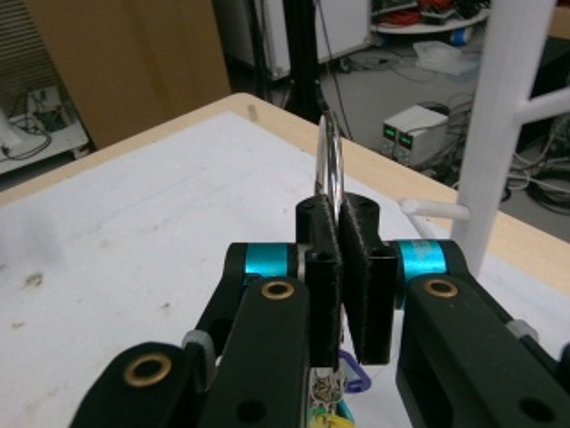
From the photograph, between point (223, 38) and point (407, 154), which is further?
point (223, 38)

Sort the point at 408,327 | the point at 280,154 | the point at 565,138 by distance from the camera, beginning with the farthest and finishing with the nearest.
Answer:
the point at 565,138 > the point at 280,154 > the point at 408,327

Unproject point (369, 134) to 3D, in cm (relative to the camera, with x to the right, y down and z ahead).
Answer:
(40.6, -38.0, 184.8)

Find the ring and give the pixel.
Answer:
(326, 164)

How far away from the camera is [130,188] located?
1.647 ft

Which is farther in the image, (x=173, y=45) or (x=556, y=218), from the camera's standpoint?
(x=173, y=45)

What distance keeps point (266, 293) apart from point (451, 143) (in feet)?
5.770

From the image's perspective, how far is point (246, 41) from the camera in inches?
86.58

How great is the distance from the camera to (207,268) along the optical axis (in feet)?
1.229

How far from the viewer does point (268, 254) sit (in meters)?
0.094

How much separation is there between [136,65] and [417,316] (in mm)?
2004

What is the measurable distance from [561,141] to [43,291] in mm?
1694

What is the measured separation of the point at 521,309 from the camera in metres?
0.291

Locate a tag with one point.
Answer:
(355,386)

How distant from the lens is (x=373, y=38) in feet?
8.807

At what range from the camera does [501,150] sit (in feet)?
0.529

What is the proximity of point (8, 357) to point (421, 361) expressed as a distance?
0.374m

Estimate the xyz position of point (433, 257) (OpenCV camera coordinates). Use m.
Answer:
(0.033, 0.010, 0.086)

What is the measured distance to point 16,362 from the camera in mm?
321
